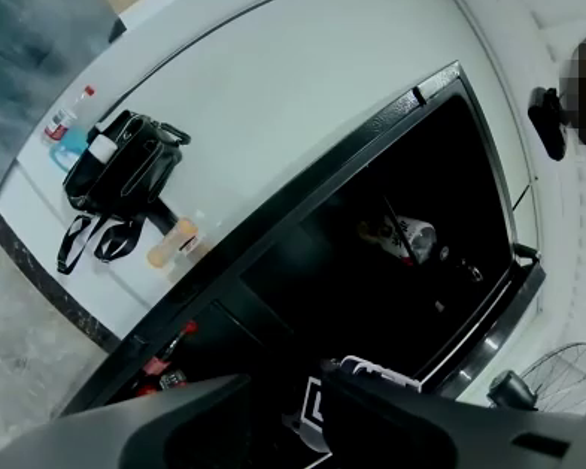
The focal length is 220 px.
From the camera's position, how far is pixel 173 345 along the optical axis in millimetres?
343

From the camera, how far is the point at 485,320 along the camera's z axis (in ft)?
0.984

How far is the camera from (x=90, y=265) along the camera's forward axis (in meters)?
0.550

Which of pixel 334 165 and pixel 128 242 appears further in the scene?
pixel 128 242

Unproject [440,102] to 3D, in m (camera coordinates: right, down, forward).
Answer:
(0.175, -0.163, 0.230)

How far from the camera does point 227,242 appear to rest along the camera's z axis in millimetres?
194

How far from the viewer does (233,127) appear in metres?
0.782

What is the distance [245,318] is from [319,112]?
0.795 metres

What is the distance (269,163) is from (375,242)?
0.518 meters

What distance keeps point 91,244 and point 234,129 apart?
24.01 inches

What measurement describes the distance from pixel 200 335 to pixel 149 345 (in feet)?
1.248

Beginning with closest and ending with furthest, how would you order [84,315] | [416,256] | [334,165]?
[334,165]
[416,256]
[84,315]

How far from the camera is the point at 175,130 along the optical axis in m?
0.562

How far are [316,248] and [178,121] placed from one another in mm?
673

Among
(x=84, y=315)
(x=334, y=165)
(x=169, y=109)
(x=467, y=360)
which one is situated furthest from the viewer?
(x=169, y=109)

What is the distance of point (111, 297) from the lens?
1.916 feet

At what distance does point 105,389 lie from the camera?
17.5 cm

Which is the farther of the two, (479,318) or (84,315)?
(84,315)

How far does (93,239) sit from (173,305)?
58.8 cm

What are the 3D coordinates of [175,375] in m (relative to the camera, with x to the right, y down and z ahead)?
(-0.294, 0.343, 0.449)

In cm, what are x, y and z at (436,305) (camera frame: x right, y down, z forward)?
(27.5, 12.8, 37.5)

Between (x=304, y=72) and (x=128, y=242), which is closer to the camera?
(x=128, y=242)

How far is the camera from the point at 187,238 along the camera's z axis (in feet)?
2.129
